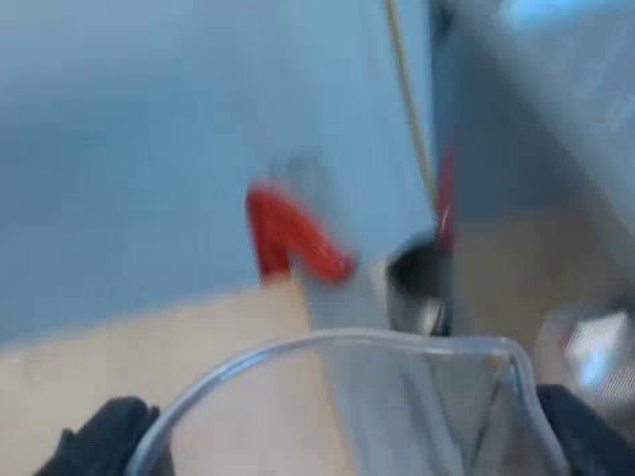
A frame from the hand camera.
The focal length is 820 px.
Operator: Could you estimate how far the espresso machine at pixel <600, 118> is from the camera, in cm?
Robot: 27.0 cm
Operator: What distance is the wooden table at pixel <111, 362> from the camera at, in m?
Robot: 0.673 m
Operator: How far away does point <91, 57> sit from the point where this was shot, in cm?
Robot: 102.2 cm
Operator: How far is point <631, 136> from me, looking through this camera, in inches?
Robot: 10.3 in
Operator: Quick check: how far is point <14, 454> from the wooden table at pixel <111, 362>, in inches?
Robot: 4.1 in
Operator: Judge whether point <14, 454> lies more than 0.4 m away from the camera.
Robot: Yes
